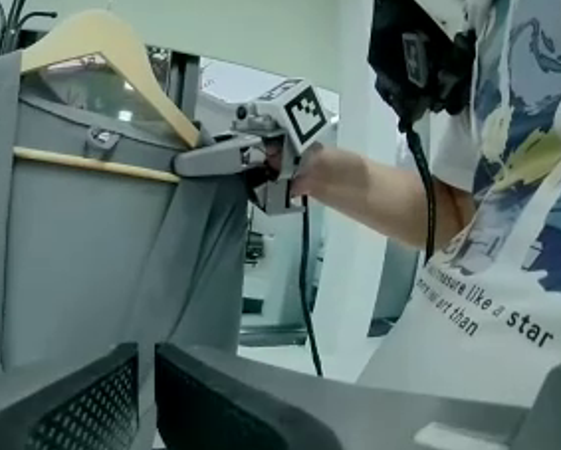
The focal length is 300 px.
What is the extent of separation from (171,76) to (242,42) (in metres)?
0.353

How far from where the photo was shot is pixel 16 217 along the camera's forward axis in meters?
0.202

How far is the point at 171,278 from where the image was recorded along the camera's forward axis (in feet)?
1.052

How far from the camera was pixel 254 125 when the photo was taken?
35.5 cm

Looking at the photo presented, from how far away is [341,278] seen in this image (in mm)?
1474

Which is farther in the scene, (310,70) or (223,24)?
(310,70)

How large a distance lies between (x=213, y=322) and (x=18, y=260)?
23.9 centimetres

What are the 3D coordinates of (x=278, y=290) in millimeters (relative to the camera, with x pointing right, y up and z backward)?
(-2, -364, -1734)

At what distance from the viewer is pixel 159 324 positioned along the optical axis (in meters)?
0.315

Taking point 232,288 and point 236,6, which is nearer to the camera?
point 232,288

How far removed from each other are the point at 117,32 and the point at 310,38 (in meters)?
1.391

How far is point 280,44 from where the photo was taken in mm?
1298

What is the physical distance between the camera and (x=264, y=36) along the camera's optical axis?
4.110 feet

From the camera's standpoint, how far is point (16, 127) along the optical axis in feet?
0.627

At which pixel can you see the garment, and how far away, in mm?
(30,254), 213 mm

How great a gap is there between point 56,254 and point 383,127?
147.7 centimetres

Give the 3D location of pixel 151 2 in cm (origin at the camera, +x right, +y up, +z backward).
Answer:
(-44.7, 92.6, -97.0)

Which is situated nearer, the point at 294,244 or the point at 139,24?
the point at 139,24
